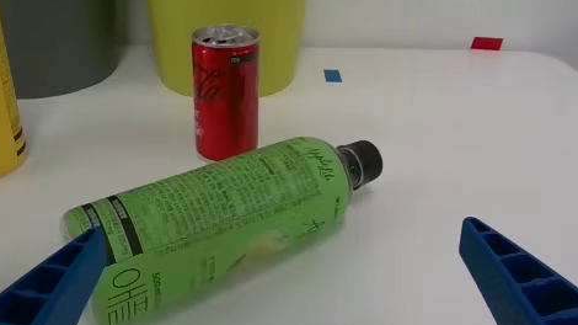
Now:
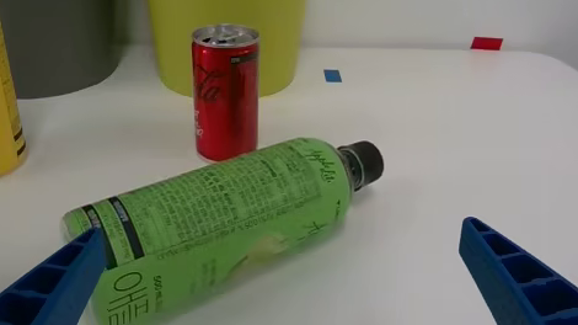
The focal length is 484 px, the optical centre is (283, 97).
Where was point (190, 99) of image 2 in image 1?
[189, 98]
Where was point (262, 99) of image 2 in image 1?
[262, 99]
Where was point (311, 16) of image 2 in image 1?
[311, 16]
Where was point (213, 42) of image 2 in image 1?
[213, 42]
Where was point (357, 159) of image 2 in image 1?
[356, 158]
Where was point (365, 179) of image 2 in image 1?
[364, 178]
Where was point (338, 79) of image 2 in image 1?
[338, 79]
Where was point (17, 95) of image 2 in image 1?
[17, 95]
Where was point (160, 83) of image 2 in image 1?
[160, 83]
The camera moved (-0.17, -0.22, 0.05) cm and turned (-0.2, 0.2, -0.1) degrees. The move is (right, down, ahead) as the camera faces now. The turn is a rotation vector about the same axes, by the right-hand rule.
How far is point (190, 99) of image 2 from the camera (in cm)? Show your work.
Same point in image 1: (189, 98)
Lens distortion: small
Corrected for the turn = (189, 98) rotated by (0.2, -0.2, 0.1) degrees = (187, 96)
Parallax in x = 187 - 190 = -3 px, too small to triangulate
Depth by eye ≈ 50.4 cm
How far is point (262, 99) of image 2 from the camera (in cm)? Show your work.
Same point in image 1: (262, 99)
Lens distortion: small
Corrected for the turn = (262, 99) rotated by (0.2, -0.2, 0.1) degrees = (260, 97)
Parallax in x = 260 - 262 = -2 px, too small to triangulate
Depth by eye ≈ 51.2 cm
